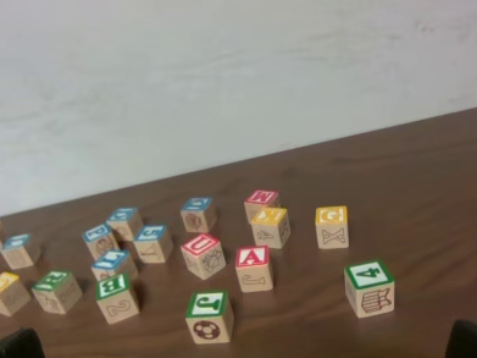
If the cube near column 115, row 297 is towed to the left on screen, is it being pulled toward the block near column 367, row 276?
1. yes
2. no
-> 2.
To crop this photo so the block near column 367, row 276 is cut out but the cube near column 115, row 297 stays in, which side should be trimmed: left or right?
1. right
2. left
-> 1.
